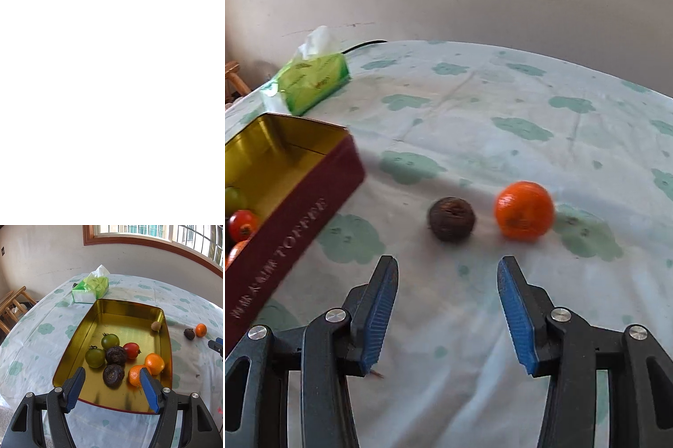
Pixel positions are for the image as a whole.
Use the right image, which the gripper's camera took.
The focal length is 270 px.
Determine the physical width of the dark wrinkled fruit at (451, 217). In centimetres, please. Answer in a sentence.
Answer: From the image, the width of the dark wrinkled fruit at (451, 217) is estimated at 4 centimetres.
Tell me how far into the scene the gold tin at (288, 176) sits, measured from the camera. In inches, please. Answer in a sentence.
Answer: Measured from the camera, the gold tin at (288, 176) is 10 inches away.
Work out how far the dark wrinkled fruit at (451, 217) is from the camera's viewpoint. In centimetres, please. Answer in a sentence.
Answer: In this image, the depth of the dark wrinkled fruit at (451, 217) is roughly 19 centimetres.
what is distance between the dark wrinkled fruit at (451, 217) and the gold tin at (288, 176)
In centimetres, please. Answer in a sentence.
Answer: The straight-line distance between the dark wrinkled fruit at (451, 217) and the gold tin at (288, 176) is 20 centimetres.
